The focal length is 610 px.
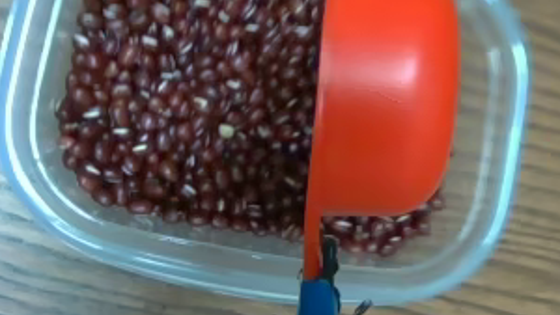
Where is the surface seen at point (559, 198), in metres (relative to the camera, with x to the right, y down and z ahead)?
(0.137, 0.020, 0.285)

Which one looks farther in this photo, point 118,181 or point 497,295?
point 497,295

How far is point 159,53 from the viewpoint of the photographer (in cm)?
20.4

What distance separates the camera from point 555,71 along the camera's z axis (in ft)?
0.94

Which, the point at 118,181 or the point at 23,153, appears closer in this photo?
the point at 23,153

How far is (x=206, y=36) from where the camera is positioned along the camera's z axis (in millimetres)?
209

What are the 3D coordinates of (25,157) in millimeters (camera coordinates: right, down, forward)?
(-66, 0, 166)

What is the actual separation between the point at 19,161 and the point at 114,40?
0.05 meters

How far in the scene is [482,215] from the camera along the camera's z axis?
19.7cm

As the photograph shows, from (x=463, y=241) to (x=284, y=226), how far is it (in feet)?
0.20

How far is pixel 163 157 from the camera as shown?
0.669 feet

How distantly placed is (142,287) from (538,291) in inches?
7.15

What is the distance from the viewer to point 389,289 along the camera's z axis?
188 mm

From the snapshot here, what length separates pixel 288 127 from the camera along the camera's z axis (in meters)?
0.22

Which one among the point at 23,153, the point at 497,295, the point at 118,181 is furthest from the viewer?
the point at 497,295

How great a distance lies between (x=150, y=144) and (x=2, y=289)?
8.4cm

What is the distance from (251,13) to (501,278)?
16.9cm

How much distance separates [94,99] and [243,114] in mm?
49

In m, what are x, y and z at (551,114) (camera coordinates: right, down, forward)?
(0.133, -0.021, 0.286)

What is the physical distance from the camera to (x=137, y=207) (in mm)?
196

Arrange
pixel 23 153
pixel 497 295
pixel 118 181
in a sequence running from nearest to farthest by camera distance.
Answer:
pixel 23 153
pixel 118 181
pixel 497 295

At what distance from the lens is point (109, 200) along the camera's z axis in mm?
195
